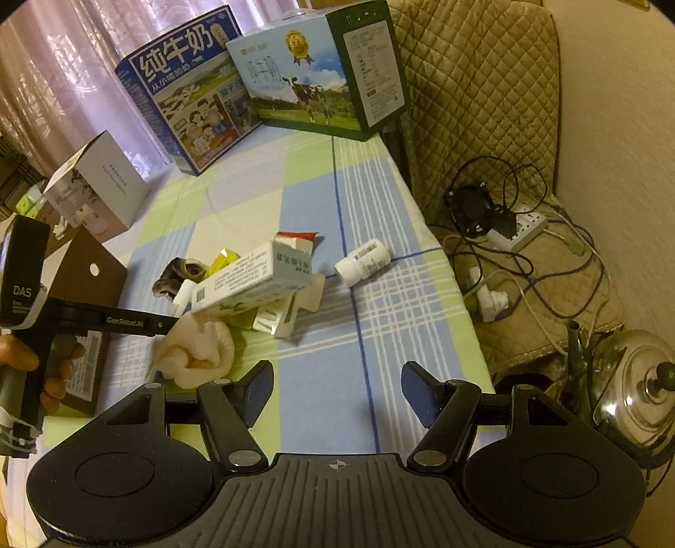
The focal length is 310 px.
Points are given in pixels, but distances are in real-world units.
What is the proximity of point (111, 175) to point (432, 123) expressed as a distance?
0.636 meters

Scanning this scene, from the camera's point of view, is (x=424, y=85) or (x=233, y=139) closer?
(x=424, y=85)

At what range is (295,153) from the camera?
46.4cm

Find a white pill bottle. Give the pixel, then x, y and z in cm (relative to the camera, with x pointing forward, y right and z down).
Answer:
(363, 261), at (27.9, 2.4, -2.7)

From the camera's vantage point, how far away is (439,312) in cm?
25.4

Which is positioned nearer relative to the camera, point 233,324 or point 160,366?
point 160,366

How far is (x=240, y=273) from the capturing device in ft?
0.748

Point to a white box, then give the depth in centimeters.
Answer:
[101,186], 43.9 centimeters

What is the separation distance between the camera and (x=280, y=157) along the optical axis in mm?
472

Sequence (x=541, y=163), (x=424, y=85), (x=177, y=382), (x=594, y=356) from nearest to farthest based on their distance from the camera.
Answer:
(x=177, y=382) < (x=594, y=356) < (x=424, y=85) < (x=541, y=163)

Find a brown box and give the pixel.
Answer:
(85, 270)

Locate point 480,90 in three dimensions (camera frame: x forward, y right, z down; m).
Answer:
(0.497, 0.291, -0.409)

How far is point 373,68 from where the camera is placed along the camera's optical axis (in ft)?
1.172

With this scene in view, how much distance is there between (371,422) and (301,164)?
14.51 inches

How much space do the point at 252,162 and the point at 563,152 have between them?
708mm

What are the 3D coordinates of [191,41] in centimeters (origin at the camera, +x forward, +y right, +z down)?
(37.5, -25.3, -43.8)

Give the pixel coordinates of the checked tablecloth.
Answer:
(380, 337)

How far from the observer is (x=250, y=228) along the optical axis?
38.8 cm

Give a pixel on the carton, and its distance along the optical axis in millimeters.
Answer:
(249,280), 219 millimeters

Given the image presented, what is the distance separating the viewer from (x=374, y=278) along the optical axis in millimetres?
293

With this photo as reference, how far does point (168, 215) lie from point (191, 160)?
0.377 ft

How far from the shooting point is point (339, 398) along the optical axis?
23.8 centimetres
